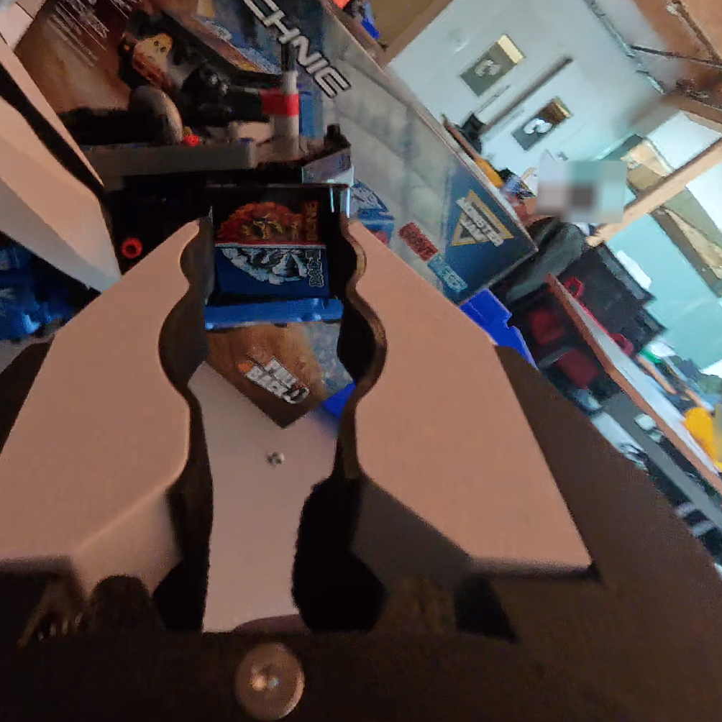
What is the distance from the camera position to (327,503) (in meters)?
0.33

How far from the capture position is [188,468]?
0.238ft

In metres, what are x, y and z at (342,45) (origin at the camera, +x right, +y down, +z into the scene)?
(-0.010, -0.149, 0.255)

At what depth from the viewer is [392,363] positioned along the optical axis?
0.09 m

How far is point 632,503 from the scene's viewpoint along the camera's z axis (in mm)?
78

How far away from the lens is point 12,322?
16.8cm

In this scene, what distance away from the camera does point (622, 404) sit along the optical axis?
236.5 centimetres

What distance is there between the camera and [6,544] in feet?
0.20

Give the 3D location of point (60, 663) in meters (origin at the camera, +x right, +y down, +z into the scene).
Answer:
(-0.027, 0.026, 0.051)

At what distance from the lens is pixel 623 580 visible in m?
0.07

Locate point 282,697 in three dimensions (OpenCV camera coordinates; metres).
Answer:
(-0.008, 0.030, 0.057)

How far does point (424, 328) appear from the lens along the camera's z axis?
0.10 m
